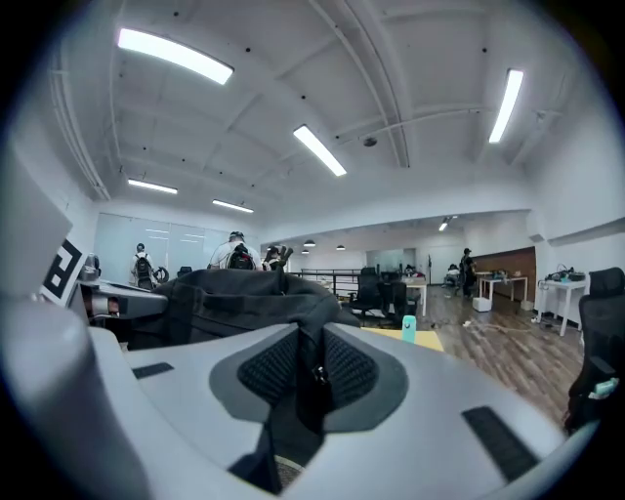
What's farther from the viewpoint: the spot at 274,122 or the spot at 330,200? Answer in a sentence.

Between the spot at 274,122 and the spot at 330,200, the object deeper in the scene is the spot at 330,200.

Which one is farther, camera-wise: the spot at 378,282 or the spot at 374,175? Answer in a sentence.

In terms of distance to the camera, between the spot at 378,282 and the spot at 374,175 the larger belongs to the spot at 374,175.

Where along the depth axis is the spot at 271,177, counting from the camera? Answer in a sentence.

From where the picture was taken, the spot at 271,177 is about 4.02 m away.

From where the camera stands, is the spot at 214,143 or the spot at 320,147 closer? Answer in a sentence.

From the camera's viewpoint, the closer of the spot at 214,143 and the spot at 320,147 is the spot at 320,147.

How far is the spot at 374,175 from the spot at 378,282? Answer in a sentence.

distance from the spot at 374,175 to the spot at 378,282 is roughly 2.74 m

